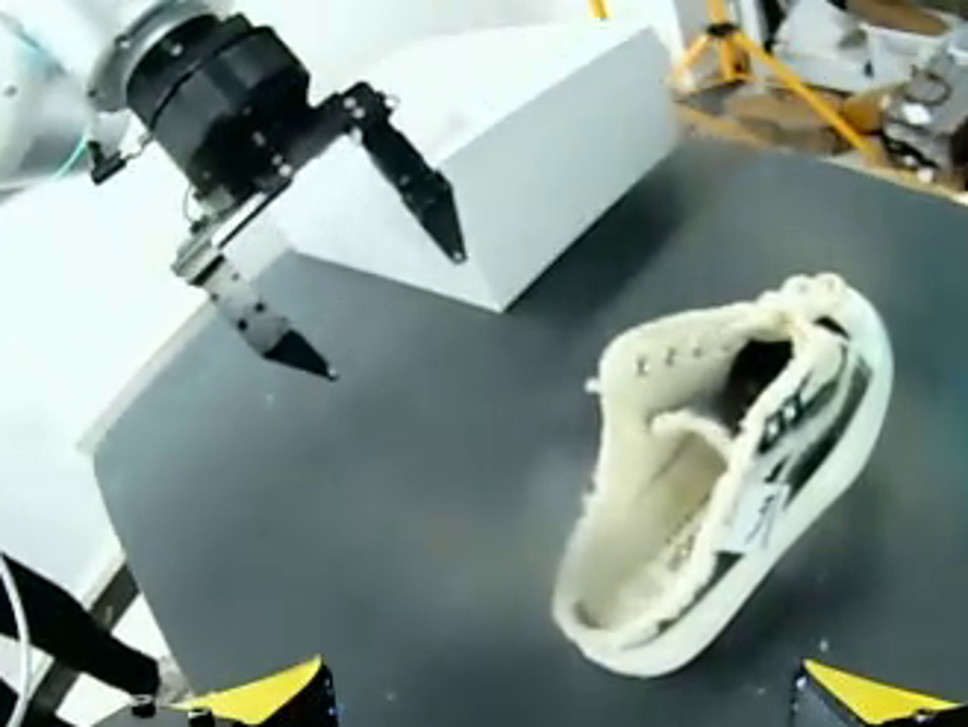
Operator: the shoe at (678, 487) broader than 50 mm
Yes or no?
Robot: yes
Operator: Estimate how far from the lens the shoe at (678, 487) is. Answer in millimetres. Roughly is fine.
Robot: 310 mm
